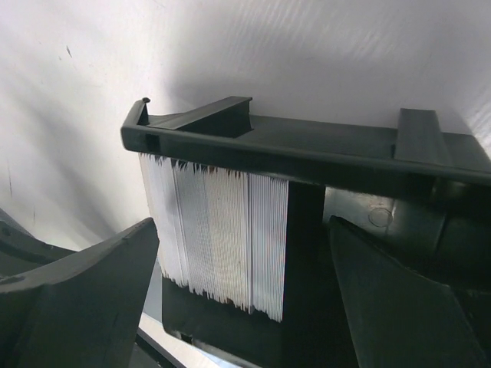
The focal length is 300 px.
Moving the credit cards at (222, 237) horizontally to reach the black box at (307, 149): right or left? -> right
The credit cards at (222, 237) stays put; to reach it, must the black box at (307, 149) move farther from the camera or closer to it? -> farther
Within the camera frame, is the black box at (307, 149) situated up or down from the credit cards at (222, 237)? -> up
